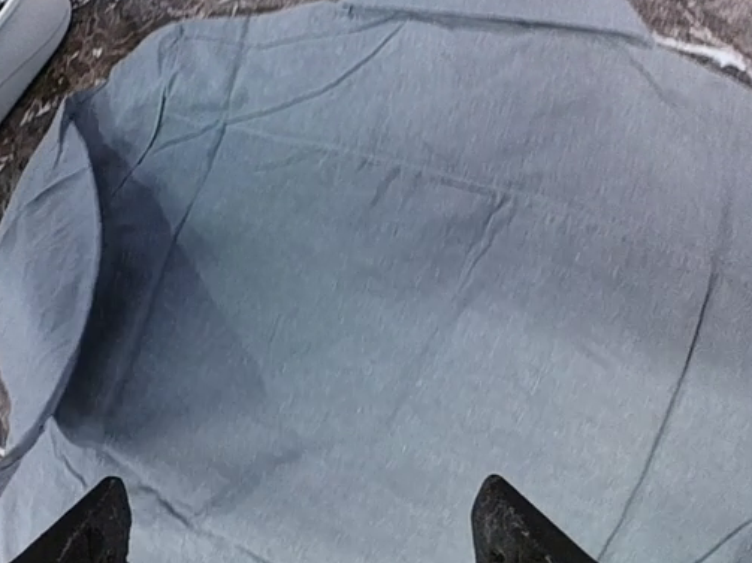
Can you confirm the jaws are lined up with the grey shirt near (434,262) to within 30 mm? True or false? False
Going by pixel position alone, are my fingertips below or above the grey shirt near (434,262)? In the camera image, the fingertips are below the grey shirt near (434,262).
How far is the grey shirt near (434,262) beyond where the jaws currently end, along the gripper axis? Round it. Something like 14 cm.
